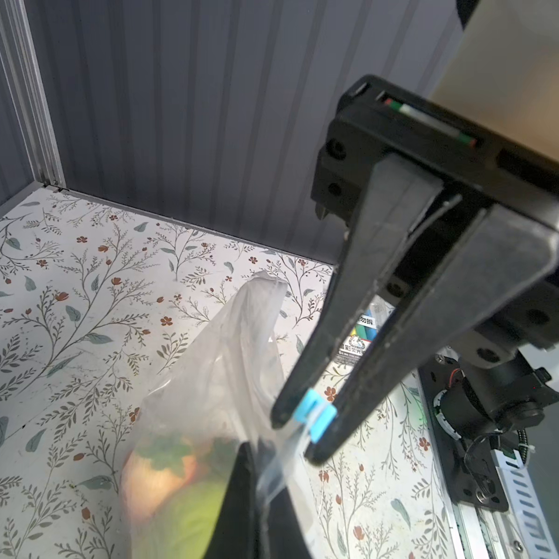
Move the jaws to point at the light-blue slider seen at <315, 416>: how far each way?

Just 1.7 centimetres to the right and 2.1 centimetres up.

